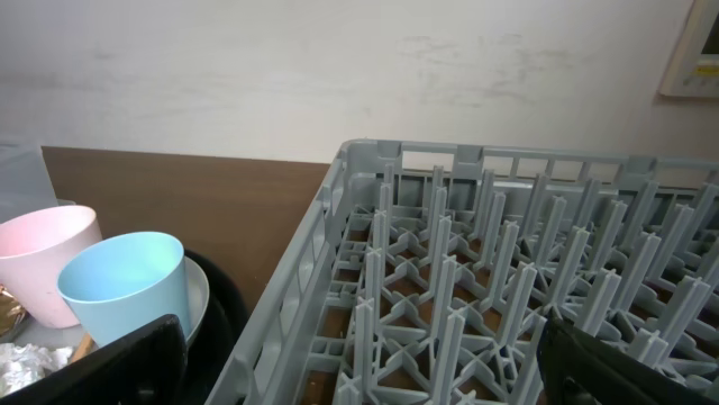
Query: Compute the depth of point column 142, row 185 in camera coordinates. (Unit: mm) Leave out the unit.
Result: 569
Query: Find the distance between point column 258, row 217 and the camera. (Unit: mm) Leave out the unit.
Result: 485
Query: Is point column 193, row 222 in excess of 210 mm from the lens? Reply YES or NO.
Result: YES
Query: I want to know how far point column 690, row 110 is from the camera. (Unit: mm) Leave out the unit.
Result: 525
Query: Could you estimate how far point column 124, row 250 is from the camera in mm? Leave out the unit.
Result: 278
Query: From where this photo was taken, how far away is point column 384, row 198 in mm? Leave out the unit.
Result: 415
